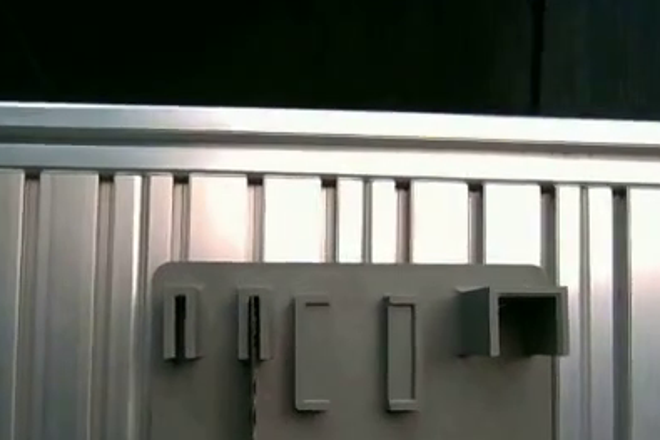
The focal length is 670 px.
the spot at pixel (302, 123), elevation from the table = 0 cm
